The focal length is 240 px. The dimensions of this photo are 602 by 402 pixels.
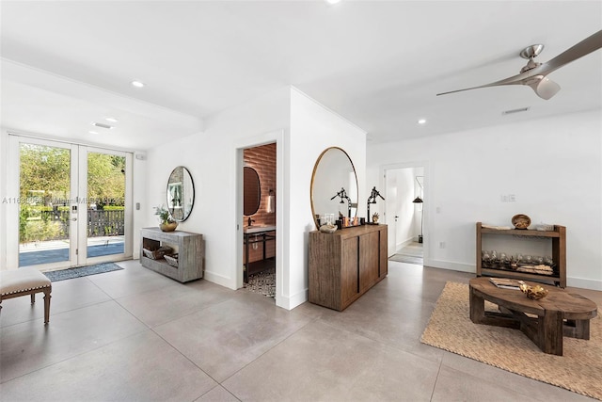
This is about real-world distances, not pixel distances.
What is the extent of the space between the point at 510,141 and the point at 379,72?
11.0ft

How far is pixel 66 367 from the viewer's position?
1.90m

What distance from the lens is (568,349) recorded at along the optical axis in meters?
2.16

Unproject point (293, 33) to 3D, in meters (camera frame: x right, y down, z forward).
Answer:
(-0.06, -1.43, 2.07)

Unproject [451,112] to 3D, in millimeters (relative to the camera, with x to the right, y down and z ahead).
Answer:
(2372, -1389, 3824)

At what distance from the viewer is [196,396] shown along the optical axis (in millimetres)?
1625

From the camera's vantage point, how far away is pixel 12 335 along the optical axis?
7.64 feet

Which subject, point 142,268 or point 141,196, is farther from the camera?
point 141,196

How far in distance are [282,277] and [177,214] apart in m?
2.92

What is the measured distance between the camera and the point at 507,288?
8.24ft

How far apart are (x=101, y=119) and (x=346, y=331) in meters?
4.45

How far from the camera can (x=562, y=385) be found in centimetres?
173

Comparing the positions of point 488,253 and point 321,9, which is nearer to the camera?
point 321,9

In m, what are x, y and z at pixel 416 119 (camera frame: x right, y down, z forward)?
(1.95, -1.38, 4.11)

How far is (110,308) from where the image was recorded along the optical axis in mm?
2961

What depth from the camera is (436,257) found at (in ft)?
16.4

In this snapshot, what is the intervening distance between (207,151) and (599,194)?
6.20 meters

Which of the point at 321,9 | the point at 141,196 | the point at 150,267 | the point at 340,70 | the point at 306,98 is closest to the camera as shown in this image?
the point at 321,9

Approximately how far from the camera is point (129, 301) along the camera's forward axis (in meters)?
3.16

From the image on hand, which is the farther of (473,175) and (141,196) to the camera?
(141,196)

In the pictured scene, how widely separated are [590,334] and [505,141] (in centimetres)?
322

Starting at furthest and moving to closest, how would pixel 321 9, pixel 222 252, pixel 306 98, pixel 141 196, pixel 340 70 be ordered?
pixel 141 196
pixel 222 252
pixel 306 98
pixel 340 70
pixel 321 9

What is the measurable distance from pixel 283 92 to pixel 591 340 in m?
4.04
